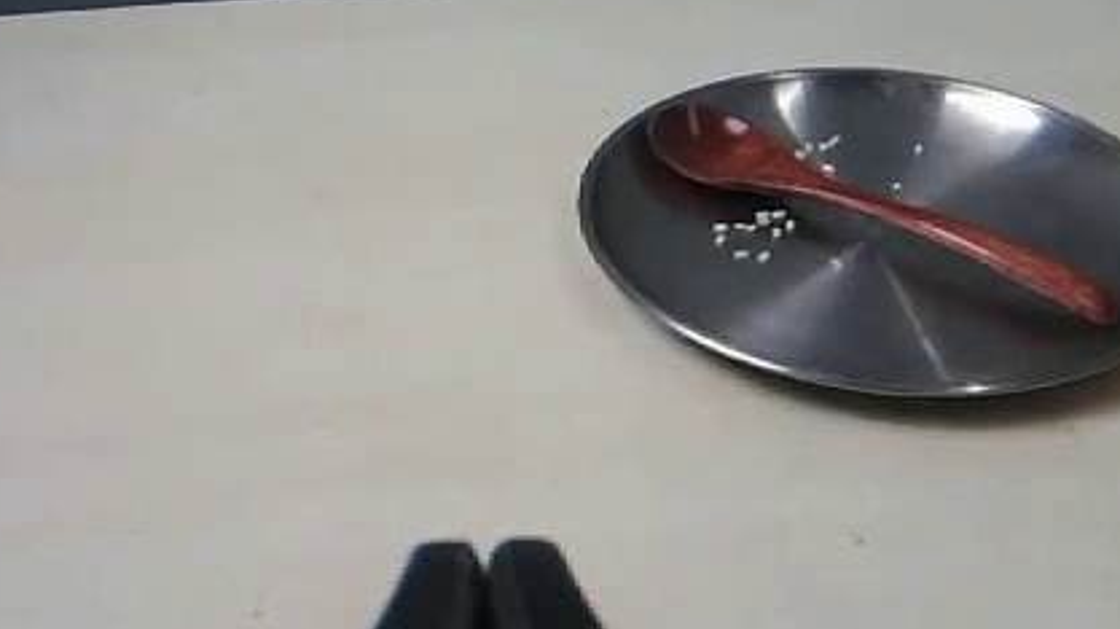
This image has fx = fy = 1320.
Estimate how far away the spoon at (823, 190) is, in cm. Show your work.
Physical size ≈ 17.4 cm
Opposite edges: (648, 123), (1115, 301)
Size in the image = √((1115 - 648)² + (301 - 123)²) = 500 px
Depth = focal length · physical size / size in the image = 1320 · 17.4 / 500 = 45.9 cm
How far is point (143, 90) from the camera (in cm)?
59.2
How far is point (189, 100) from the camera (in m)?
0.580
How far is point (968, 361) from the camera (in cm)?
40.5
